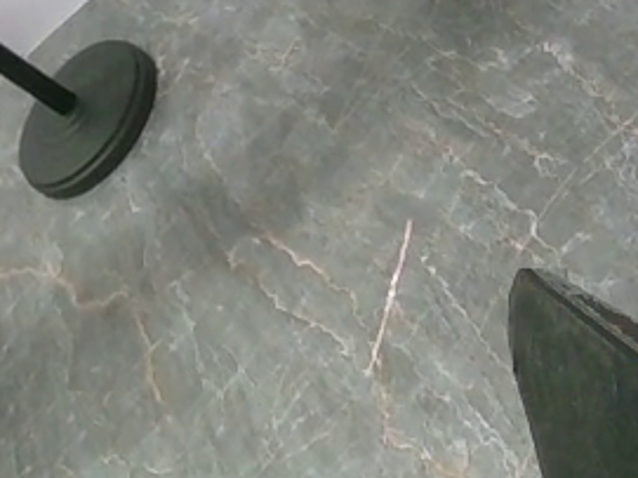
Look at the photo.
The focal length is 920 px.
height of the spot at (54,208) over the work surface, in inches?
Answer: 0.0
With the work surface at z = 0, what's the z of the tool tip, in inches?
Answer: 8.0
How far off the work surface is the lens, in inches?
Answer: 12.1
